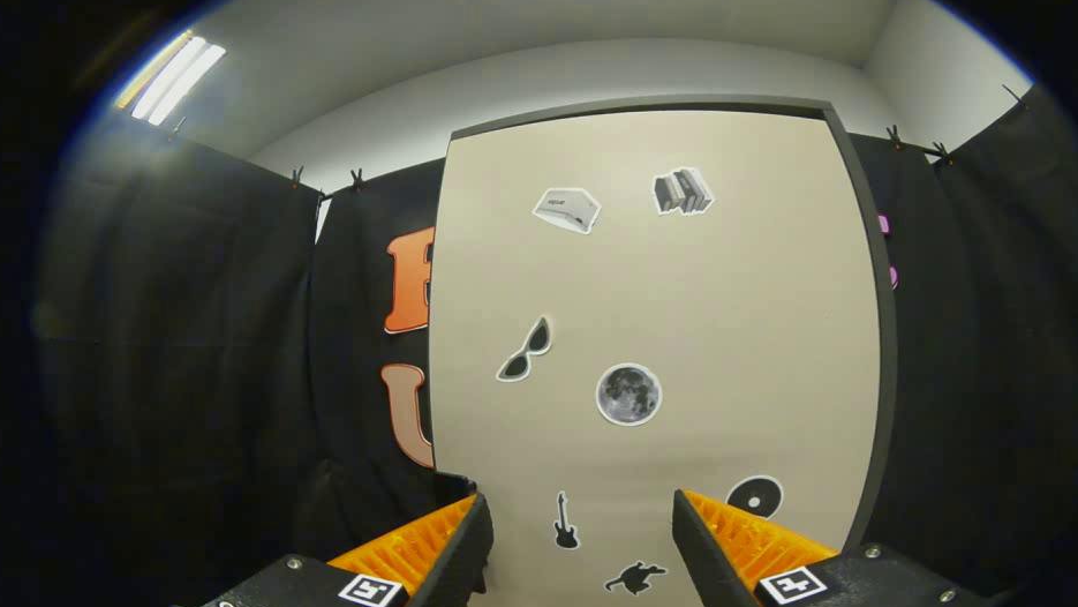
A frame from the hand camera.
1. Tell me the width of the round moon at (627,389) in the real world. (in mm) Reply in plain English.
Approximately 46 millimetres.
